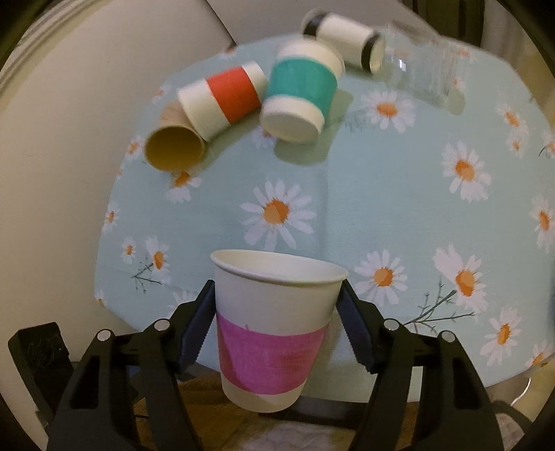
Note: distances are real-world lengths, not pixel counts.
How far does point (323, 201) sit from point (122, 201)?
316mm

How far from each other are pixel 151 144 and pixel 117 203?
0.169 meters

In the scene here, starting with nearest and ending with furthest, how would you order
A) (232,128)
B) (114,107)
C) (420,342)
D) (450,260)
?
1. (420,342)
2. (450,260)
3. (232,128)
4. (114,107)

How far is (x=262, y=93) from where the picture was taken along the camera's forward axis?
0.634 feet

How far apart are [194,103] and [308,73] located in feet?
0.380

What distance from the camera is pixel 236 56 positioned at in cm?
29.0

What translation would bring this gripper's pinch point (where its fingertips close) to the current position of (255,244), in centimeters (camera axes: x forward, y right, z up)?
(5.3, -1.8, 2.4)

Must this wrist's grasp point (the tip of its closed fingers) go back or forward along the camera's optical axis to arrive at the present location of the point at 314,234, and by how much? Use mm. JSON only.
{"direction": "forward", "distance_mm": 37}

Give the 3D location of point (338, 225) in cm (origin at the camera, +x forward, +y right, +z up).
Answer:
(16.2, 5.0, 0.4)

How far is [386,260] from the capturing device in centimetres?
14.2

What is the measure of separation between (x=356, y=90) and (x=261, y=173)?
0.483 feet

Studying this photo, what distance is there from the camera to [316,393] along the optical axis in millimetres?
131

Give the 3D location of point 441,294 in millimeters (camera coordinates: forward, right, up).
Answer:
(119, 126, -49)

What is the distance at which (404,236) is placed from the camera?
141mm

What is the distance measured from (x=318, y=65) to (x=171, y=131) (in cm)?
16.6

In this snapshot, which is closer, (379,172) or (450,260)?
(450,260)

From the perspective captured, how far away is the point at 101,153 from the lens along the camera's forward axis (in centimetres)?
48.4

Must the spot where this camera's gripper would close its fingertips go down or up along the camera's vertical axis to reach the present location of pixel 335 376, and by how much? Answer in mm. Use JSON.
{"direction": "down", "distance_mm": 76}

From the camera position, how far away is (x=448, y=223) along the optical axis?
129 mm

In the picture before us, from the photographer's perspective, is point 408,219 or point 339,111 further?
point 339,111

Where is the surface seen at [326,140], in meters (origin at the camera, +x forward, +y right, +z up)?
(0.184, 0.049, 0.085)

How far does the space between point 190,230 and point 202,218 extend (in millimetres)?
19

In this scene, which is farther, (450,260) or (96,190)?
(96,190)

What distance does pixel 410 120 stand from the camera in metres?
0.159

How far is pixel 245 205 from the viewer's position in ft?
0.642

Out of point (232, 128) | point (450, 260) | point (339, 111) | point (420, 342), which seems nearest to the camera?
point (420, 342)

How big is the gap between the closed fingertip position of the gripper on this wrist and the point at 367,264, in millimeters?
71
